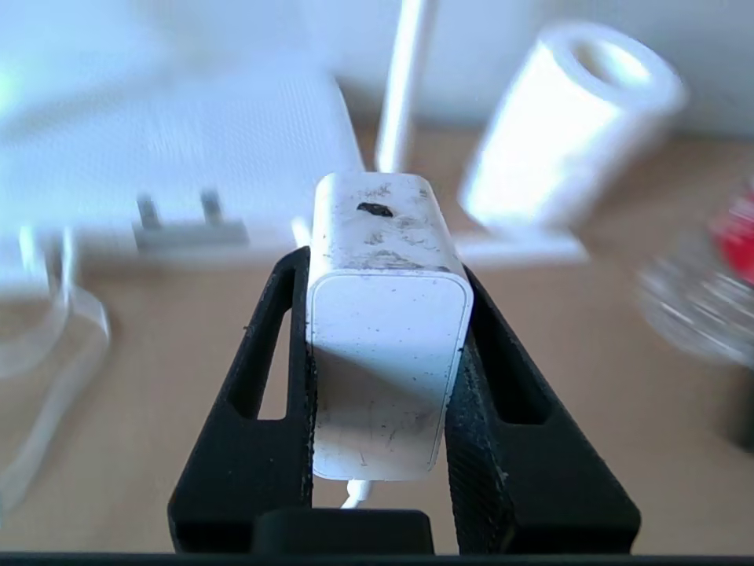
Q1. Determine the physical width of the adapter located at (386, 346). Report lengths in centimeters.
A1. 3.0 centimeters.

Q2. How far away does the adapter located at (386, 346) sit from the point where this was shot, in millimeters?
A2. 98 millimeters.

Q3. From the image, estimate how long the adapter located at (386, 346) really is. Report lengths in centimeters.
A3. 7.2 centimeters.

